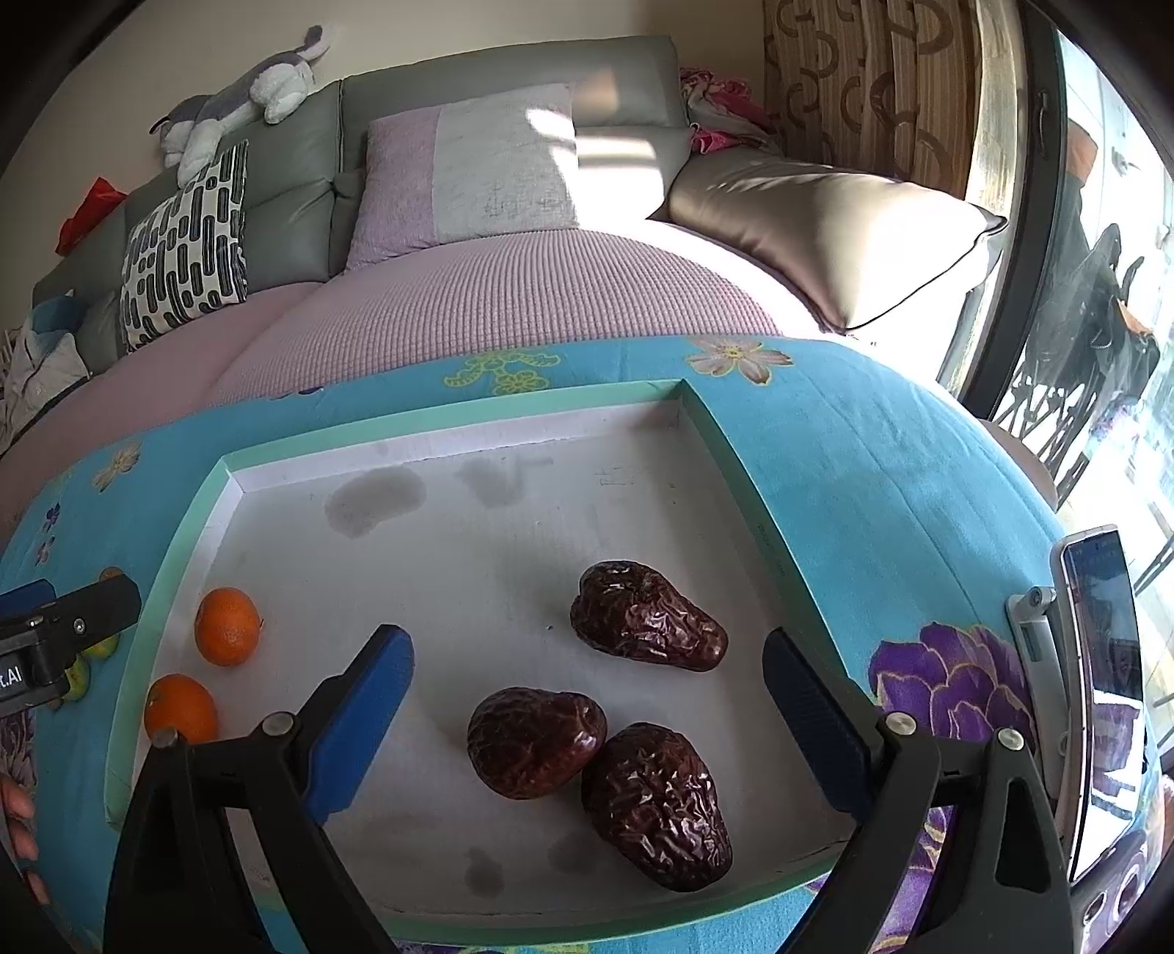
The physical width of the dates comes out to 0.030 meters.
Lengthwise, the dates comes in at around 0.054 meters.
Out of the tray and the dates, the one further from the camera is the tray.
